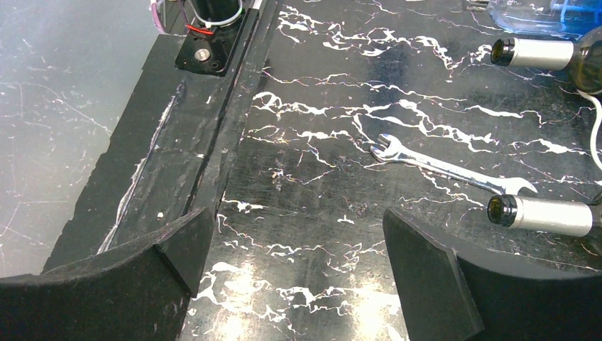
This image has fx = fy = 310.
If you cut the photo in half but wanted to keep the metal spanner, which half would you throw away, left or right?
left
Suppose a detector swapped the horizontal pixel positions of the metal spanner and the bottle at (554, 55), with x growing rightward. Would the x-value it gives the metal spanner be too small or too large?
too large
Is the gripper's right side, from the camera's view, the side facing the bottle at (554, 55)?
yes
